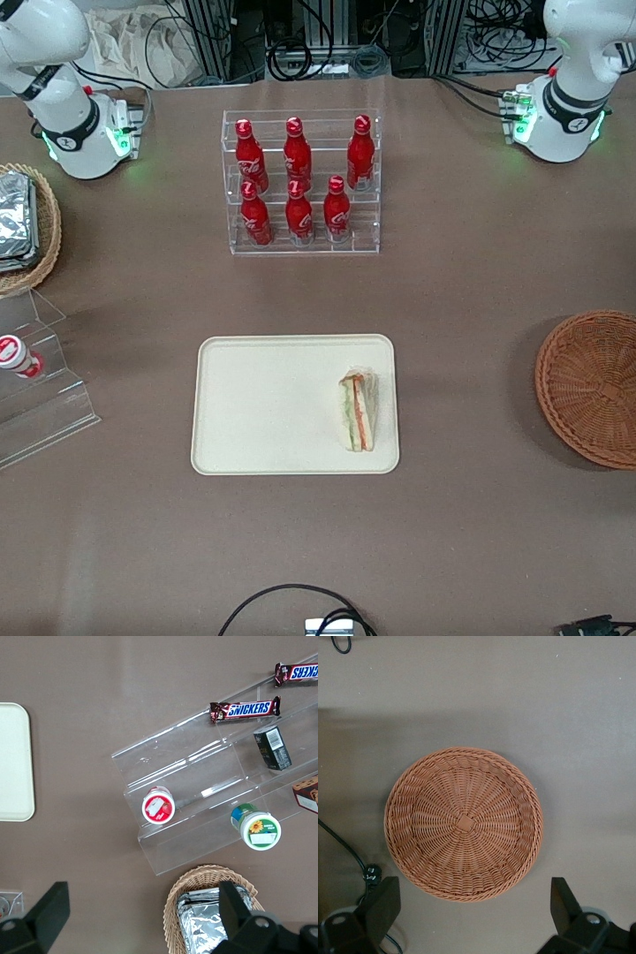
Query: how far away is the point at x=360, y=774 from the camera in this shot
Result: ~21.1 inches
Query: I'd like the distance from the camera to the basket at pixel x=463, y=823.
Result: ~20.5 inches
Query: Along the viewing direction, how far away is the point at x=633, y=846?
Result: ~20.1 inches
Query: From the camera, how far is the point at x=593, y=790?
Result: ~19.8 inches
